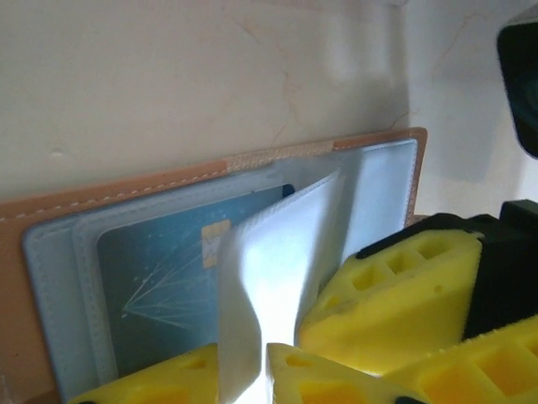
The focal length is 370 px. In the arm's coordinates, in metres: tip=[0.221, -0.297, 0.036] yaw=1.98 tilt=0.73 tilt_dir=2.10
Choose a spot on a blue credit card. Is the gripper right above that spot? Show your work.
Blue credit card: pixel (165, 291)
Going straight down, the gripper lands at: (231, 349)
Error right in the image ≈ -0.015 m
Error up in the image ≈ 0.023 m
Image right, in the arm's axes = (cos(yaw), sin(yaw)) = (cos(1.98), sin(1.98)) = (-0.398, 0.917)
Image up, in the arm's axes = (-sin(yaw), cos(yaw)) = (-0.917, -0.398)
Move = error right × image right + error up × image up = -0.015 × (-0.398, 0.917) + 0.023 × (-0.917, -0.398) = (-0.015, -0.023) m
New position = tip + move = (0.221, -0.297) + (-0.015, -0.023) = (0.206, -0.320) m
Distance to move = √((-0.015)² + (-0.023)²) = 0.027 m
Lined up (within 0.02 m)? 0.027 ≥ 0.02, so no
